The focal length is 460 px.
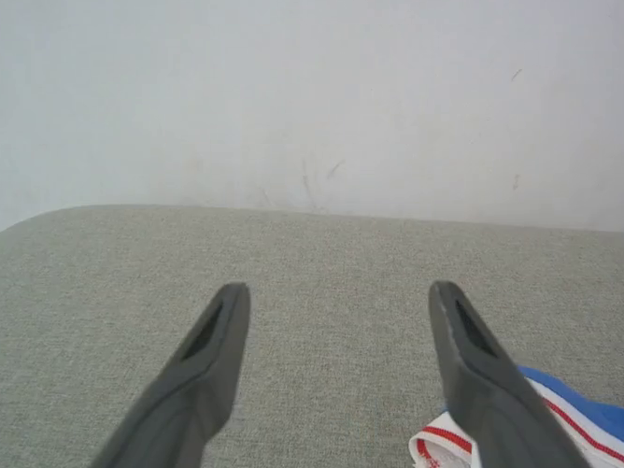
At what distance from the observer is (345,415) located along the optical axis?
0.245 m

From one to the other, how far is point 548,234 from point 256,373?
304 mm

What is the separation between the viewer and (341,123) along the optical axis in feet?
1.823

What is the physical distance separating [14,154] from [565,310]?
688 mm

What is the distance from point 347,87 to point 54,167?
413 mm

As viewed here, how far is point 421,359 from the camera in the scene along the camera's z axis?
0.276m

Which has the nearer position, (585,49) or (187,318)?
(187,318)

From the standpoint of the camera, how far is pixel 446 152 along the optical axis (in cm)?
55.2

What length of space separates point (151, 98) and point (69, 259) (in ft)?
0.819

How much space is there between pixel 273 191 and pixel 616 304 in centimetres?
42.1

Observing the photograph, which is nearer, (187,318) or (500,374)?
(500,374)

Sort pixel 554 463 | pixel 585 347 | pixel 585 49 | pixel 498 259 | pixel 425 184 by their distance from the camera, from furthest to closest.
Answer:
pixel 425 184 > pixel 585 49 > pixel 498 259 > pixel 585 347 > pixel 554 463

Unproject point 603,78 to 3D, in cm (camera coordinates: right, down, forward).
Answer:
(31.9, -17.1, 47.6)

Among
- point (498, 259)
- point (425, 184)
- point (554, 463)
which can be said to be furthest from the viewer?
point (425, 184)

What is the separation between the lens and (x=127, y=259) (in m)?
0.403

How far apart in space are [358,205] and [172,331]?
1.141 feet

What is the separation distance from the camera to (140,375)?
0.281 meters

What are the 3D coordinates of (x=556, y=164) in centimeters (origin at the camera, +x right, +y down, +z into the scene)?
(29.6, -8.4, 53.7)

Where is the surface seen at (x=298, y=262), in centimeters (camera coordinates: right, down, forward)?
(-1.1, 2.4, 38.2)

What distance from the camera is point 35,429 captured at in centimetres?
25.6

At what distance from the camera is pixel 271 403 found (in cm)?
25.6

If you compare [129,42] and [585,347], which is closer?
[585,347]

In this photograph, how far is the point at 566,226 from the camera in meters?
0.577
